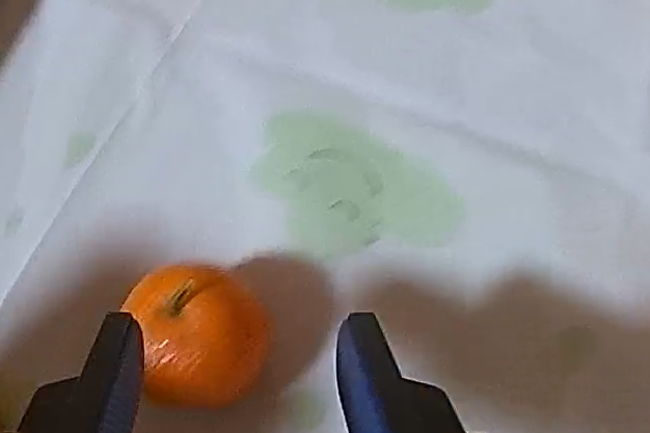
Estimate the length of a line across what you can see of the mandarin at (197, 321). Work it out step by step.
True size ≈ 3.8 cm
Edges: (183, 264), (220, 409)
Size in the image = √((220 − 183)² + (409 − 264)²) = 150 px
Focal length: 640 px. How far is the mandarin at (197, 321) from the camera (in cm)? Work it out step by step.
Distance = focal length × true size / size in the image = 640 × 3.8 / 150 = 16.2 cm
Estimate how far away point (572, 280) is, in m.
0.16
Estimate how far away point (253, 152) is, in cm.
20.9
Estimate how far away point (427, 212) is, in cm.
18.5
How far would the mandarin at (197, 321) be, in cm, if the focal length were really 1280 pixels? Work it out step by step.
Distance = focal length × true size / size in the image = 1280 × 3.8 / 150 = 32.4 cm
